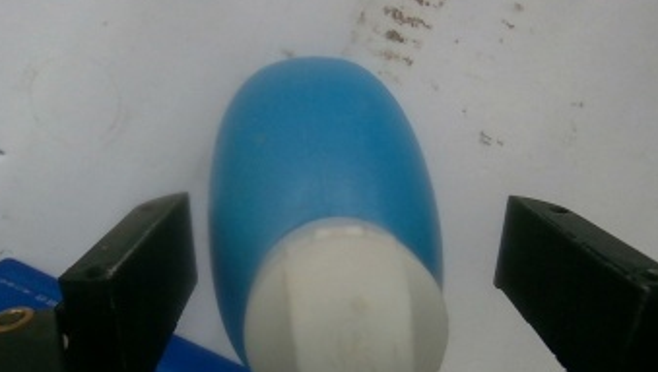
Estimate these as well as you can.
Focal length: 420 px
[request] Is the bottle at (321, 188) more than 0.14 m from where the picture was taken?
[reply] no
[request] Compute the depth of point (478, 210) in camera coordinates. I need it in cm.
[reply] 26.2 cm
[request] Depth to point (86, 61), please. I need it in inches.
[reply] 9.0 in
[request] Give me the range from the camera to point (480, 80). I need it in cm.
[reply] 25.1 cm
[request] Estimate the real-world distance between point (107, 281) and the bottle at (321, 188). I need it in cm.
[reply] 4.0 cm
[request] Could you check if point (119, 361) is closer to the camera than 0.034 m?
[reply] no
